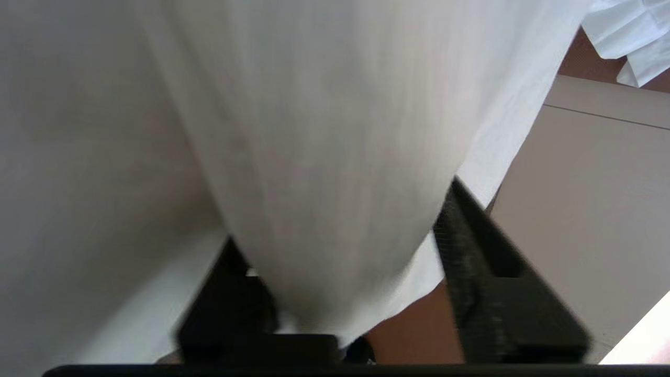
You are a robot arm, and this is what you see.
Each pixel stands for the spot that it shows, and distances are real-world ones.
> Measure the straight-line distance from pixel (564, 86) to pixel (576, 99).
Close to 3 centimeters.
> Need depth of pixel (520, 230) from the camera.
I'd say 71 centimeters.
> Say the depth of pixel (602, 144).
58 centimeters from the camera.
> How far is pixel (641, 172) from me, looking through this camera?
57 centimeters or so.
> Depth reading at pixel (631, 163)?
57 centimeters from the camera.
